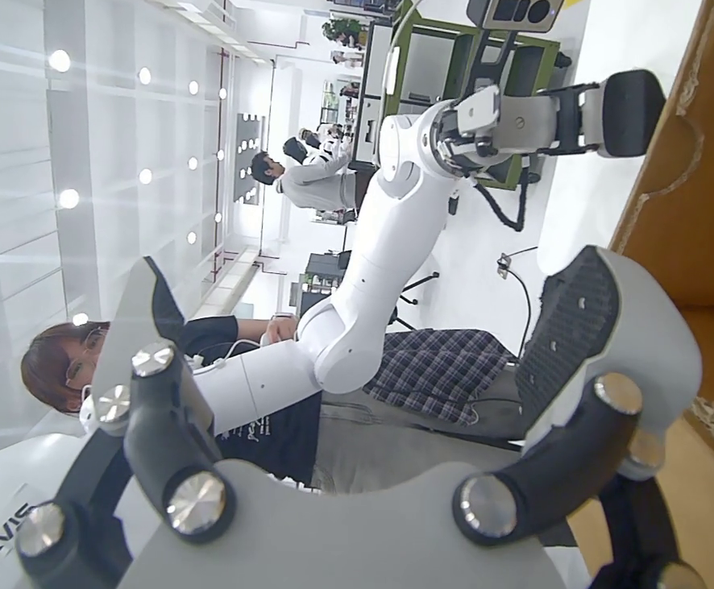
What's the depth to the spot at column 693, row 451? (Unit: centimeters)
It's about 18.1 centimeters away.
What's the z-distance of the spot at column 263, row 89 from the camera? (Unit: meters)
It's 6.068 meters away.
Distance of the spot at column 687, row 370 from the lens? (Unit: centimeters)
Depth: 7.2 centimeters.
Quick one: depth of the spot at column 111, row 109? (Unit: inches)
That's 177.5 inches.
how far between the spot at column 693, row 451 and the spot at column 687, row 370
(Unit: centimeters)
Close to 15.7 centimeters.
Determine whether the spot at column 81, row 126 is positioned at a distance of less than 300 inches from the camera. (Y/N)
Y.
